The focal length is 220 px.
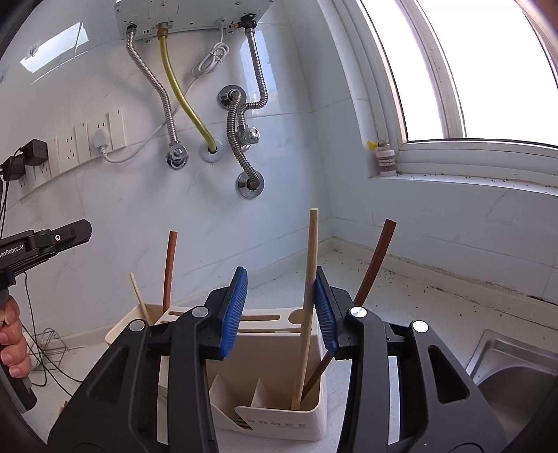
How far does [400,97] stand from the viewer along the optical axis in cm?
38.4

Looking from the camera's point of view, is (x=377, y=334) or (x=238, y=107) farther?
(x=238, y=107)

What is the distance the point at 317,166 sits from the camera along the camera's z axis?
0.56m

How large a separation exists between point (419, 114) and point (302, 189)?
35.5 cm

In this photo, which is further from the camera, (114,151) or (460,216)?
(114,151)

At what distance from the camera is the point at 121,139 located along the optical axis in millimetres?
324

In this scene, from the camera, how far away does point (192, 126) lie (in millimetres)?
396

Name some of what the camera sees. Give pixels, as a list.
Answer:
- pale chopstick (307, 307)
- holder (279, 423)

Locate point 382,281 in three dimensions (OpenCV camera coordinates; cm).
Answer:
(23.2, 13.5, 41.9)

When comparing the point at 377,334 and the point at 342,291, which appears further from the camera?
the point at 342,291

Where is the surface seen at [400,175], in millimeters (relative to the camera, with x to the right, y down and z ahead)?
(268, -96, 402)

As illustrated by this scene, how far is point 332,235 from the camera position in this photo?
0.62m

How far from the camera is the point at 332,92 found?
0.44 meters

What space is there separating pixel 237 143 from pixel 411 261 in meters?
0.43

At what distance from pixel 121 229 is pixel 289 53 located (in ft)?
2.02

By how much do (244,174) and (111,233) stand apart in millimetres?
325

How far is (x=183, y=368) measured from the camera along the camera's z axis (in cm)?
4.9

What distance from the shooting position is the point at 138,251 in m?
0.39
